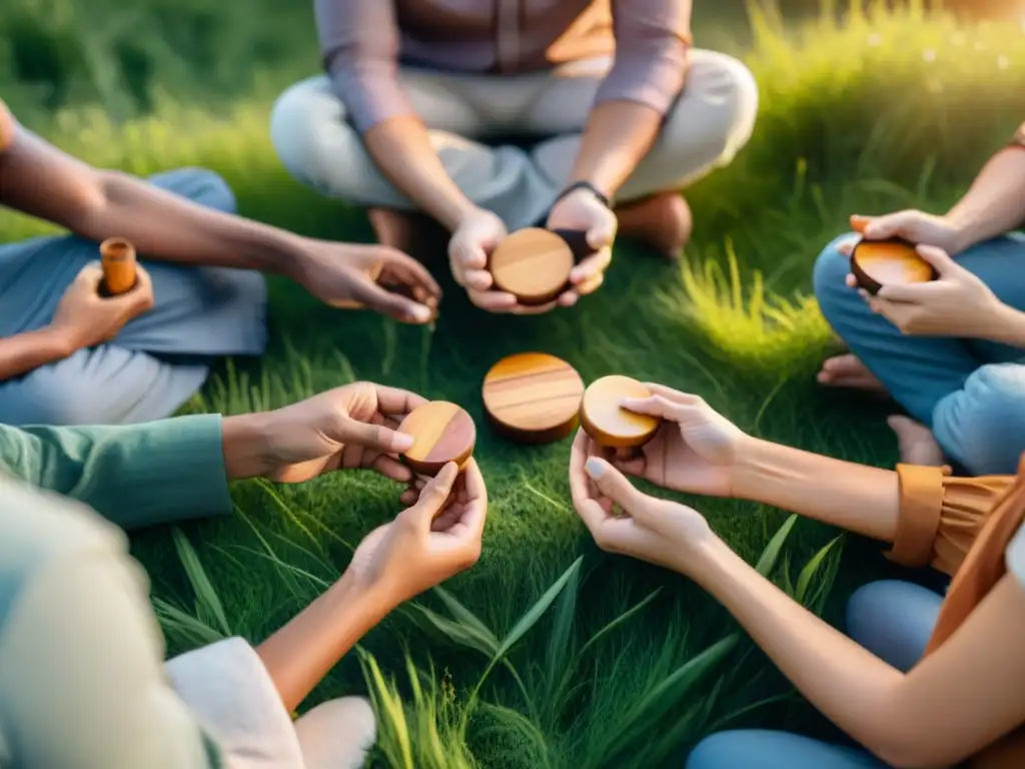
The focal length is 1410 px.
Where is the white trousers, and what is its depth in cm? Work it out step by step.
Position in the image: (508, 116)
Edges: (274, 144), (755, 116)
Apparent span = √((755 - 274)² + (144 - 116)²) = 482 px
Physical span ≈ 66.0 cm
Distance from the camera = focal length · physical span / apparent span = 1410 · 66.0 / 482 = 193.1 cm
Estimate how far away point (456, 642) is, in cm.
156.5
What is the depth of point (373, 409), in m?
1.67
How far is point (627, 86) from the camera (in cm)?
185.3
